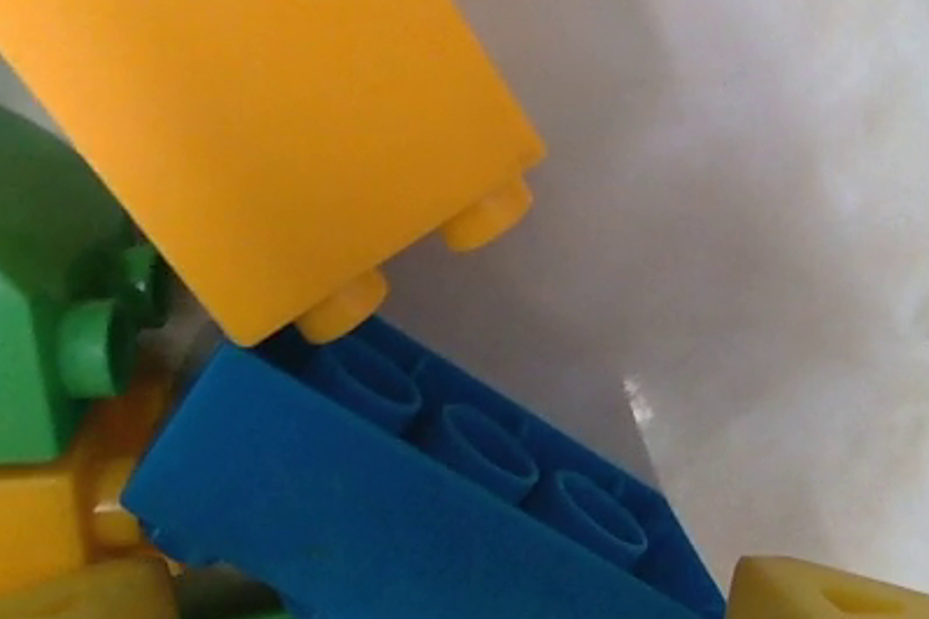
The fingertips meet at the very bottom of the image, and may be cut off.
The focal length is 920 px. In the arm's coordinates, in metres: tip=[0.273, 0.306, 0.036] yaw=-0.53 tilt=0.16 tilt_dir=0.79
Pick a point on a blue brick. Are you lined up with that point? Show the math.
Blue brick: pixel (401, 538)
Going straight down, the gripper lands at: (453, 602)
Error right in the image ≈ -0.006 m
Error up in the image ≈ 0.009 m
Image right, in the arm's axes = (cos(yaw), sin(yaw)) = (cos(-0.53), sin(-0.53)) = (0.863, -0.506)
Image up, in the arm's axes = (-sin(yaw), cos(yaw)) = (0.506, 0.863)
Move = error right * image right + error up * image up = -0.006 * (0.863, -0.506) + 0.009 * (0.506, 0.863) = (-0.001, 0.011) m
New position = tip + move = (0.273, 0.306) + (-0.001, 0.011) = (0.272, 0.317) m
Distance to move = sqrt((-0.001)^2 + 0.011^2) = 0.011 m
Lined up (within 0.02 m)? 0.011 < 0.02, so yes
